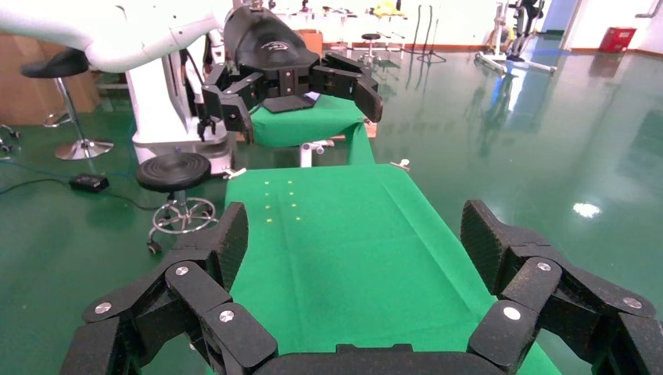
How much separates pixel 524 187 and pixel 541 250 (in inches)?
86.96

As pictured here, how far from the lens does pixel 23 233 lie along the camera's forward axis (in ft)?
5.022

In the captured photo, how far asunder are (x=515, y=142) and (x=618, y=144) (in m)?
0.757

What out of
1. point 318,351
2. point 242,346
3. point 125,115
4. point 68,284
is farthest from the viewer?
point 125,115

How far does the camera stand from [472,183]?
207.1 cm

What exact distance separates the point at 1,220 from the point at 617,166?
3539mm

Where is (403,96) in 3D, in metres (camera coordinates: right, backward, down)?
(0.688, -3.347, -0.933)

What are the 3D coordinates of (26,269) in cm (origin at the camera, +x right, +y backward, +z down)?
(-123.0, -135.1, 31.2)

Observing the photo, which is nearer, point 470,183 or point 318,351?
point 318,351

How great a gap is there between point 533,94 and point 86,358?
4.047 metres

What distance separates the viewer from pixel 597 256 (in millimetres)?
1562

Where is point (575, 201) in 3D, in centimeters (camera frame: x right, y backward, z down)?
(137.4, -191.8, 6.0)

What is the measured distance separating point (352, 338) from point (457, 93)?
331.1 cm

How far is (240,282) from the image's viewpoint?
2.196ft

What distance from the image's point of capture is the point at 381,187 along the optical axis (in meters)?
0.975

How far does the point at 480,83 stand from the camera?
3.690 meters

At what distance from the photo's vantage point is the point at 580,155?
236.7cm

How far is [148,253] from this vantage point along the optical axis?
142.8cm

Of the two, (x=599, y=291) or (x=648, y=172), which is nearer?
(x=599, y=291)

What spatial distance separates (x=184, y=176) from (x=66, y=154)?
1400mm

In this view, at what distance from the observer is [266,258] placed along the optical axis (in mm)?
727

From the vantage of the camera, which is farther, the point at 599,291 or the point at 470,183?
the point at 470,183

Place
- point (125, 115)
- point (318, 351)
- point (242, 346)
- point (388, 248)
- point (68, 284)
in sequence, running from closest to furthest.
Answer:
point (242, 346) < point (318, 351) < point (388, 248) < point (68, 284) < point (125, 115)
